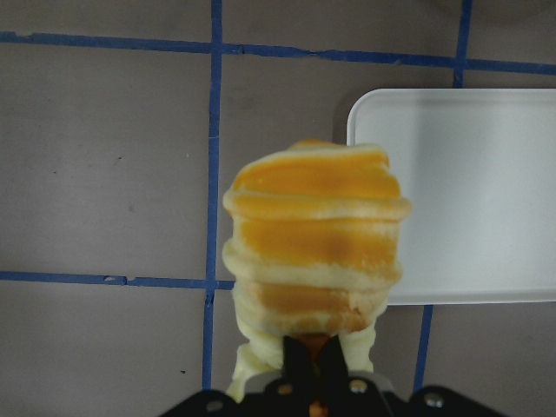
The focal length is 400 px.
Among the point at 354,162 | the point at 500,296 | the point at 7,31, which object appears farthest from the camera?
the point at 500,296

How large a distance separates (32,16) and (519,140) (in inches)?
19.32

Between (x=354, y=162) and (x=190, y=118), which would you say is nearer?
(x=354, y=162)

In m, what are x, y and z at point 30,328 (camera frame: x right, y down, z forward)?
(-0.274, 0.134, 0.433)

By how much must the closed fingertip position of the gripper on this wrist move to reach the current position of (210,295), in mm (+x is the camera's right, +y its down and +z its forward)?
(-89, 37, 272)

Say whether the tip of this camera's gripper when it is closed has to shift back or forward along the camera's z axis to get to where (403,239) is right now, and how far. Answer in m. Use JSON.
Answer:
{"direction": "forward", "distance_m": 0.264}

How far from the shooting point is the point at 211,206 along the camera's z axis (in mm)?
414

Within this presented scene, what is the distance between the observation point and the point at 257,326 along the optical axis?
150mm

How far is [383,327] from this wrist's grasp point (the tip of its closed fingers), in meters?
0.31

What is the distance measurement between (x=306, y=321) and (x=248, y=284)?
0.082ft

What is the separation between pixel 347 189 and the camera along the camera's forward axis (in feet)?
0.49

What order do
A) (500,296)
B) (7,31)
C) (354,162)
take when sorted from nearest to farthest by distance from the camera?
(354,162)
(7,31)
(500,296)

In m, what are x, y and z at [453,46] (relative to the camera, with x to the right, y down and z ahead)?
(0.166, -0.156, 0.392)

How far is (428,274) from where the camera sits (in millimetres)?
432

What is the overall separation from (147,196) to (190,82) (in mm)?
123

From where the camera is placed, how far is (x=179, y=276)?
427mm

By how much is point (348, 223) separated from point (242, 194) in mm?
42

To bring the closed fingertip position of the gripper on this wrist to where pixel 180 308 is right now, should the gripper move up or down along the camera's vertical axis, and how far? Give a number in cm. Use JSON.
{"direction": "down", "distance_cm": 5.1}

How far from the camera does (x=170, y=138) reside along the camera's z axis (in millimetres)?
400

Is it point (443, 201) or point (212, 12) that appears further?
point (443, 201)

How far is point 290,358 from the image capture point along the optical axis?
132 mm

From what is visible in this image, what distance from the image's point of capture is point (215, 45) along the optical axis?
0.39 meters

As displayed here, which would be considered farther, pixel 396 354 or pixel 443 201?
pixel 396 354

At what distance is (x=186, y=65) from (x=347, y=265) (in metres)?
0.31

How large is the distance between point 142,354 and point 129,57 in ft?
1.02

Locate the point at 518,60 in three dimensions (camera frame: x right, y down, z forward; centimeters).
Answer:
(23.3, -14.4, 39.6)

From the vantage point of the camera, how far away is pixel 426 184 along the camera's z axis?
414 mm
